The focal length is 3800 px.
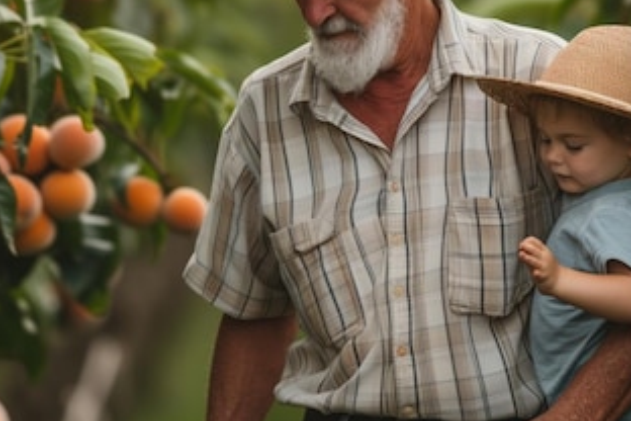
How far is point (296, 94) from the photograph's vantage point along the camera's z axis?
701 centimetres

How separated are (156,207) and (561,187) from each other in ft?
5.54

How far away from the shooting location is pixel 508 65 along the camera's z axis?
696 cm

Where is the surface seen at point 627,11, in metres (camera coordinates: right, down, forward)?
(0.74, -0.47, 9.03)

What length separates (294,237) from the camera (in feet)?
22.6

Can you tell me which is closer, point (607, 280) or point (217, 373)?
point (607, 280)

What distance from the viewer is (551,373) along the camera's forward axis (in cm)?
650

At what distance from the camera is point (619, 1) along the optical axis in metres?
9.04

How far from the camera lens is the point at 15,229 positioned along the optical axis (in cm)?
669

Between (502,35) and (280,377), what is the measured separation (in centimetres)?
88

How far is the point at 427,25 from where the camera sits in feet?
23.1

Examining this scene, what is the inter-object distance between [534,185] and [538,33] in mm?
432

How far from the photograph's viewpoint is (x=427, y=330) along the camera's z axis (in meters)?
6.61

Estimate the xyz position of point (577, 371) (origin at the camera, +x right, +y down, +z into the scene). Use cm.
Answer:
(45, 27, 648)

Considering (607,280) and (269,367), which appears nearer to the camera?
(607,280)

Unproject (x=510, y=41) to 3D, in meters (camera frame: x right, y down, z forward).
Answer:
(0.36, -0.31, 7.02)

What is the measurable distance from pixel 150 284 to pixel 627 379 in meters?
13.5

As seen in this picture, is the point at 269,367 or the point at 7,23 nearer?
the point at 7,23

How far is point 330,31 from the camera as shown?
6.79 meters

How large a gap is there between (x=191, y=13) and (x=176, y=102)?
2.02m

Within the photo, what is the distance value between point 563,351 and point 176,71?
169cm
